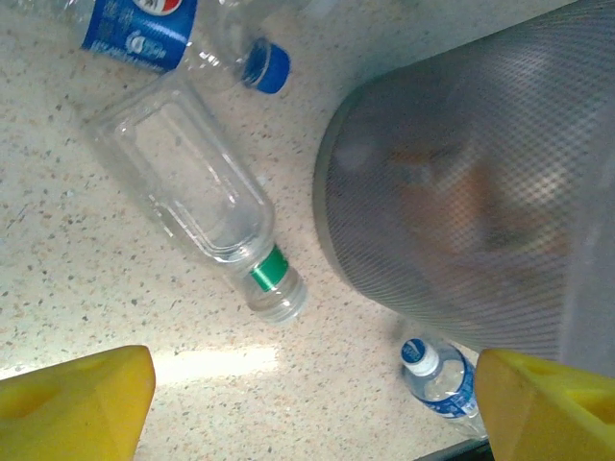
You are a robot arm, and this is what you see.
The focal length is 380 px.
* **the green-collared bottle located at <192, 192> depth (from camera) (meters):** 0.190
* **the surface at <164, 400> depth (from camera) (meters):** 0.254
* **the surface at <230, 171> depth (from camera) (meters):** 0.199
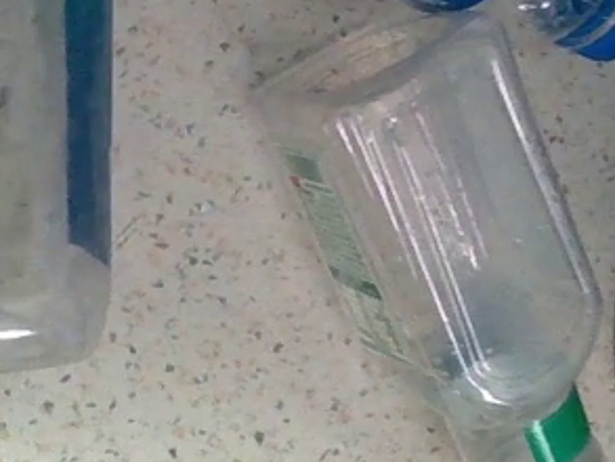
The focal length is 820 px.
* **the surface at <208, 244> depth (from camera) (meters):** 0.238
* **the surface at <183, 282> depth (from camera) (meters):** 0.237
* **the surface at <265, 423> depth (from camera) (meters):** 0.257
